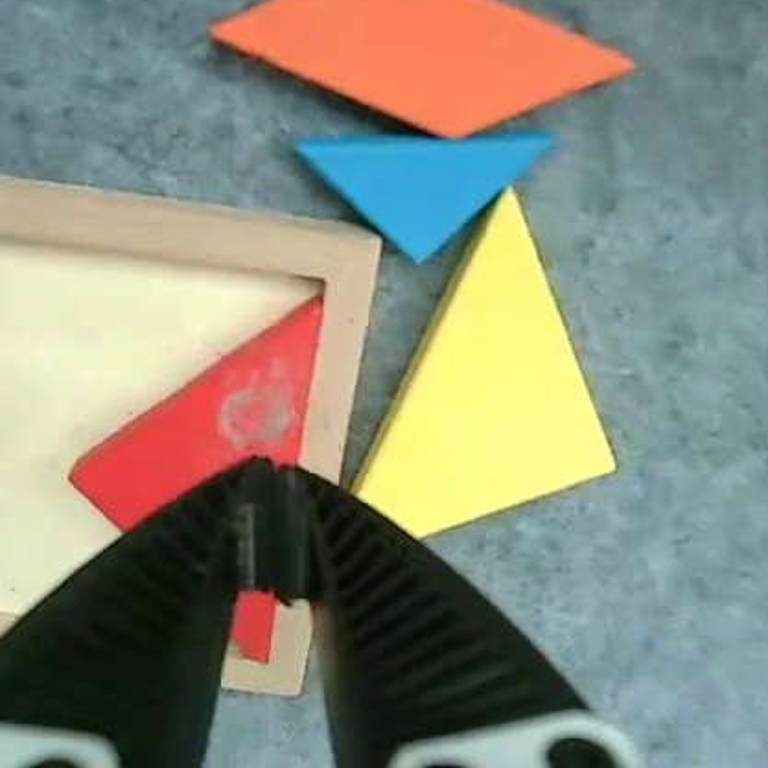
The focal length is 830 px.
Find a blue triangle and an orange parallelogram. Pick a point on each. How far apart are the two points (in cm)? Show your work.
Blue triangle: pixel (420, 181), depth ≈ 15.6 cm
Orange parallelogram: pixel (420, 43), depth ≈ 14.6 cm
Offset across the image ≈ 2.2 cm
Depth offset = 15.6 - 14.6 = 1.0 cm
Straight-line distance = √(offset across the image² + depth offset²) = √(2.2² + 1.0²) = 2.4 cm
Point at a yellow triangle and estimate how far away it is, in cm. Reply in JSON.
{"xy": [483, 382], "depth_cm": 17.3}
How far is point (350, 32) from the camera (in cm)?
14.5
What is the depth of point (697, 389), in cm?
18.2
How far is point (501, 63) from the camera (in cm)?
14.7
